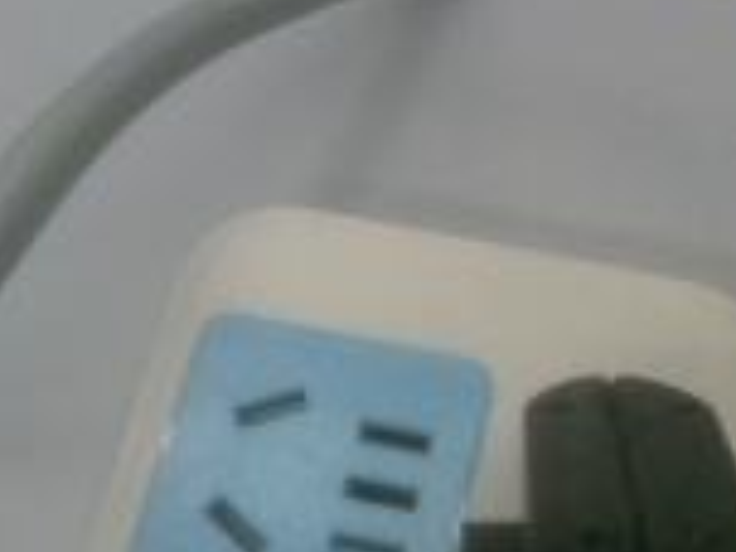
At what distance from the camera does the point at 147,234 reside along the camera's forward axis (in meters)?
0.17

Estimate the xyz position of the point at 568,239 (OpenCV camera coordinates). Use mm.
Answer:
(30, -5, 156)

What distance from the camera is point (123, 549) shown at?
0.379 ft

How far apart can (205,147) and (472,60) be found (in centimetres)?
4.4

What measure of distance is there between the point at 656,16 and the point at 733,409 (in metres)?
0.08

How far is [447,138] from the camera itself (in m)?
0.17

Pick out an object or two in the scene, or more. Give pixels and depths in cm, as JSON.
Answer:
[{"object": "power strip", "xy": [292, 302], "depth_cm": 12.5}, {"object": "blue socket", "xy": [317, 481], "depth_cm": 11.5}]

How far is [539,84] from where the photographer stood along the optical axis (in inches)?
6.56

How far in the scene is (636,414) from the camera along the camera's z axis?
95mm

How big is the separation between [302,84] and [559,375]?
0.247 feet

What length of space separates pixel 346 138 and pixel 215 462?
66 millimetres

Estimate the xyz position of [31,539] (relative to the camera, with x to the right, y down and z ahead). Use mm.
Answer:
(-46, 37, 148)

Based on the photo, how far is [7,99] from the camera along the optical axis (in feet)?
0.58

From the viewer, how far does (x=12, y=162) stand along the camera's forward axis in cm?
11.4

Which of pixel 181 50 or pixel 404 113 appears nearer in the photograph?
pixel 181 50

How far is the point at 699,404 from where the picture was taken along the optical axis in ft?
0.32

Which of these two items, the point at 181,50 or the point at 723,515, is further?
the point at 181,50
